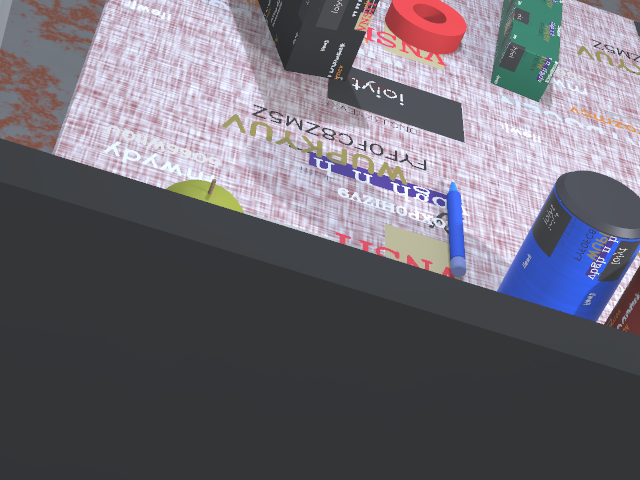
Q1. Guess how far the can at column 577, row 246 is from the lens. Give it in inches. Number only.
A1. 34.5

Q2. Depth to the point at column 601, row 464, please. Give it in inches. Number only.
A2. 17.4

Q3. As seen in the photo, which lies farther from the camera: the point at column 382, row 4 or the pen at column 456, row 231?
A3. point at column 382, row 4

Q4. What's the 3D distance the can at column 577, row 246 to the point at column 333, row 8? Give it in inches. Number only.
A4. 13.0

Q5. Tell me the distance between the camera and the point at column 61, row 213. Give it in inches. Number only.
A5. 15.5

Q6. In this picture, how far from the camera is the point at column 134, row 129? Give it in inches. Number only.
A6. 39.2

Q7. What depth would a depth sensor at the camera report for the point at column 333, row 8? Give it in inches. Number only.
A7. 43.6

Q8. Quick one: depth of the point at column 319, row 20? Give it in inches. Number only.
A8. 43.7

